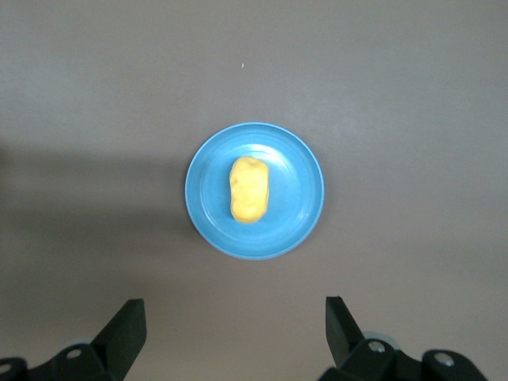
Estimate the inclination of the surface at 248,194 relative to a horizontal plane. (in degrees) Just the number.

3

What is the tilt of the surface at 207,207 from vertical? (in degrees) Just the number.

72

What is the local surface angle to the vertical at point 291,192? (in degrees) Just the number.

85

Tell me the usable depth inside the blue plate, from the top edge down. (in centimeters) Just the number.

1.5

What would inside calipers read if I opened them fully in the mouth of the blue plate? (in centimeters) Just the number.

18.6

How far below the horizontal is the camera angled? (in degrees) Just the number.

81

